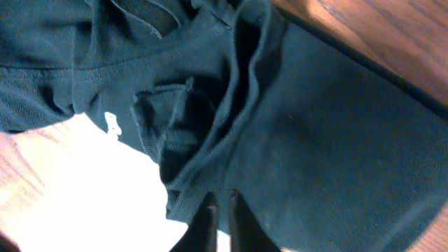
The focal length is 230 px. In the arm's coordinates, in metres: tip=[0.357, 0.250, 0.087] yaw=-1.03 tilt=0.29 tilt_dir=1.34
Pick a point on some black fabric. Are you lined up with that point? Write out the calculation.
Black fabric: at (268, 116)
Where the gripper would land: (243, 152)
Gap right in the picture ≈ 0.016 m
Gap up in the picture ≈ 0.025 m
Picture right, in the arm's axes = (cos(yaw), sin(yaw)) = (cos(-1.03), sin(-1.03)) = (0.515, -0.857)
Picture up, in the arm's axes = (-sin(yaw), cos(yaw)) = (0.857, 0.515)
Move = gap right × picture right + gap up × picture up = 0.016 × (0.515, -0.857) + 0.025 × (0.857, 0.515) = (0.030, -0.001) m
New position = tip + move = (0.357, 0.250) + (0.030, -0.001) = (0.387, 0.249) m
Length of the move = √(0.030² + (-0.001)²) = 0.030 m
Lined up (within 0.02 m)? 0.030 ≥ 0.02, so no
